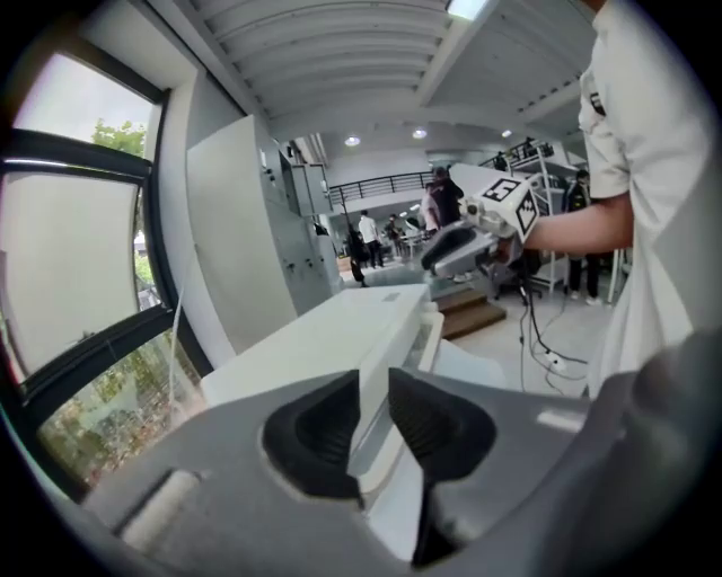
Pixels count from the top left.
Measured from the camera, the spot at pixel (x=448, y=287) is 221.8 cm away.
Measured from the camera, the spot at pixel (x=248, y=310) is 66.3 cm away.
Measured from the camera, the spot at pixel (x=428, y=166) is 592.9 cm away.
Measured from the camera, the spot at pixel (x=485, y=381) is 35.9 cm away.
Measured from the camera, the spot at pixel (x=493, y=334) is 144.1 cm away.
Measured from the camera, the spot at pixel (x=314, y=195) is 112.4 cm away.
